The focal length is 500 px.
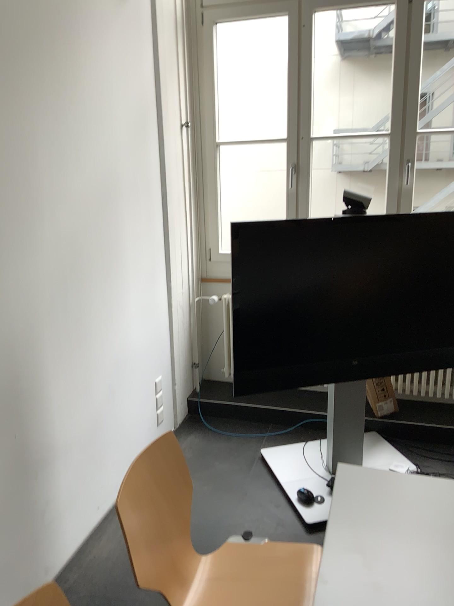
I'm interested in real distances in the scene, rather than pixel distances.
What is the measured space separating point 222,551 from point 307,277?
127 centimetres

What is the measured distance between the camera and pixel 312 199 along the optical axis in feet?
10.6

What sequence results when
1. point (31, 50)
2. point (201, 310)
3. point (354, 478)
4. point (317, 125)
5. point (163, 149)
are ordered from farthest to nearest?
point (201, 310), point (317, 125), point (163, 149), point (31, 50), point (354, 478)

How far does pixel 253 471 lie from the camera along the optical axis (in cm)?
277

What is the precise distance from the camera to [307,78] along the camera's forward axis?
307 centimetres

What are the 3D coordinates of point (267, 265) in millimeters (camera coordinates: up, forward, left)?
(143, 2314, -189)

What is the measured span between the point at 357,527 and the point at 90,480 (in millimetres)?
1463

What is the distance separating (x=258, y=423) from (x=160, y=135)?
188cm

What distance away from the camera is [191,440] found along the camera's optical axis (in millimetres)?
3084

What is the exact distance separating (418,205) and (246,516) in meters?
2.04

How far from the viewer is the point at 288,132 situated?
318 cm

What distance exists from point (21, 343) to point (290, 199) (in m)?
2.06

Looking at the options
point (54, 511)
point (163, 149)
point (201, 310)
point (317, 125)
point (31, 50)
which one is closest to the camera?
point (31, 50)

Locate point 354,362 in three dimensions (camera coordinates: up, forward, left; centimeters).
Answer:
(-34, 258, -66)

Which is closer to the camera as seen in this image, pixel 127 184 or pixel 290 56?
pixel 127 184

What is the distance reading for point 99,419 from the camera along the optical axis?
7.86 ft

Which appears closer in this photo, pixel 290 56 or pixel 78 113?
pixel 78 113

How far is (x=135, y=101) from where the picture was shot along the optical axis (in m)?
2.55

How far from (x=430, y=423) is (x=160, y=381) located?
1.64 metres

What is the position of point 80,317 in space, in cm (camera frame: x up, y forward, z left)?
(-9, 218, 63)

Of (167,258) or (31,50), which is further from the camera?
(167,258)

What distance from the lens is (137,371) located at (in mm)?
2744

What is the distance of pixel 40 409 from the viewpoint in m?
1.93
